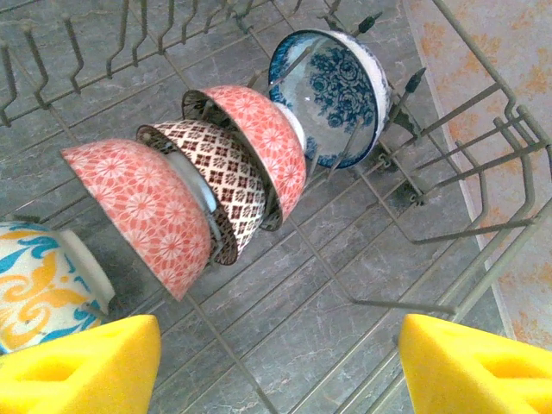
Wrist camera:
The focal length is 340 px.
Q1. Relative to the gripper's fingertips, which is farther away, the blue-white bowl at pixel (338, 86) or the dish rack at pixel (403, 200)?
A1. The dish rack.

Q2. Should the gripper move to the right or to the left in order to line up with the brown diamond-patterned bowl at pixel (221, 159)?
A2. Left.

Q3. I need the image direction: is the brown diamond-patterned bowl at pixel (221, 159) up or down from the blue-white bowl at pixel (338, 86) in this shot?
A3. Down.

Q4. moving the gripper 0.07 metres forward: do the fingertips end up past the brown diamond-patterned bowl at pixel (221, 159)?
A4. No.

